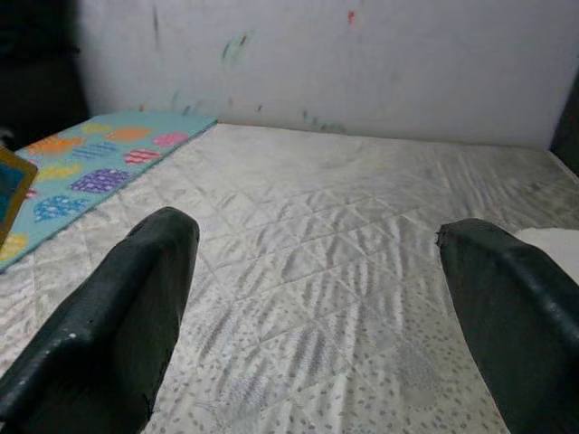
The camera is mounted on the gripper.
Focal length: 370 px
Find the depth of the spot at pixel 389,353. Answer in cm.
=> 53.8 centimetres
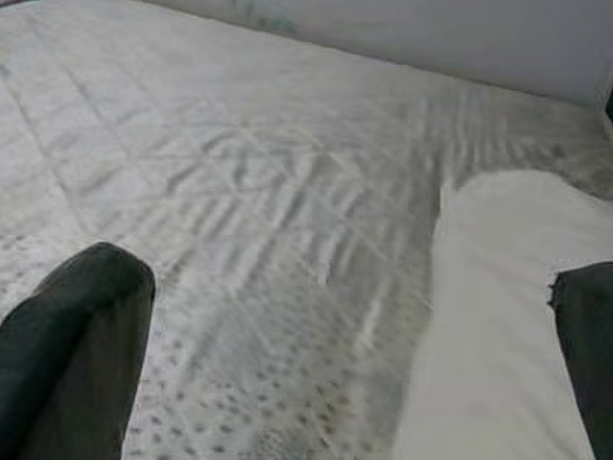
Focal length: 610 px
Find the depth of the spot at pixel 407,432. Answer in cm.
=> 36.5 centimetres
